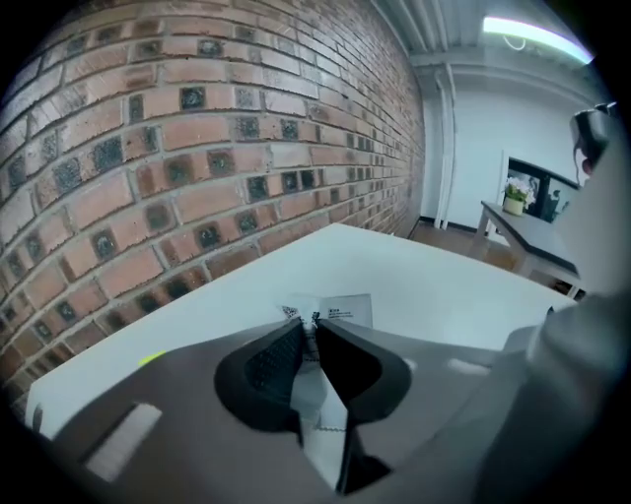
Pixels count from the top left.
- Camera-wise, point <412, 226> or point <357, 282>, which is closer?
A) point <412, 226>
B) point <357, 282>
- B
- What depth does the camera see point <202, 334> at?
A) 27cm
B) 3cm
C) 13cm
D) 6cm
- C
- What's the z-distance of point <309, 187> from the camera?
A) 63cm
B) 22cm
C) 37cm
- C
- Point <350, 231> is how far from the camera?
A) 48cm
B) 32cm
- B
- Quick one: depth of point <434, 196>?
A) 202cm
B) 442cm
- A
